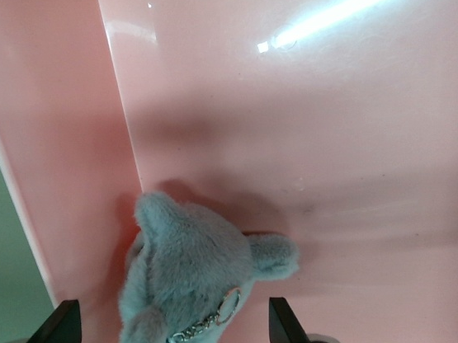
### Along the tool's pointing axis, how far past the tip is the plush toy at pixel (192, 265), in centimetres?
1.1 centimetres more.

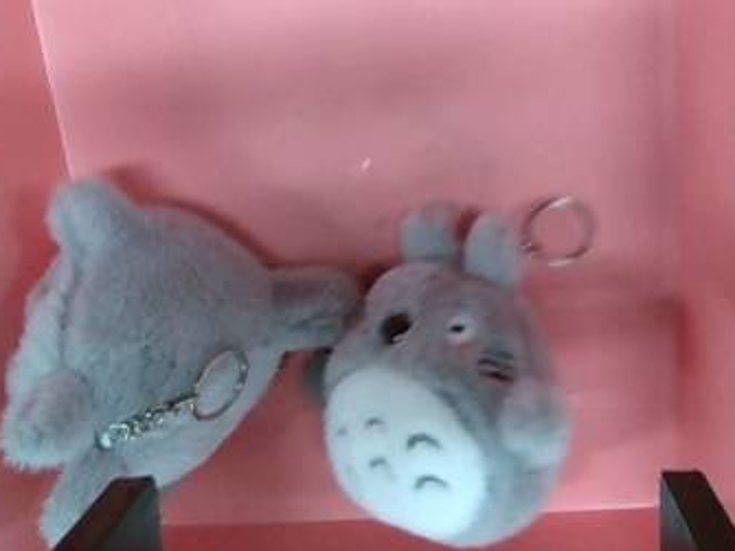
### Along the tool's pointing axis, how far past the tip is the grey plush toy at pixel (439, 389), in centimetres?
9.9 centimetres more.

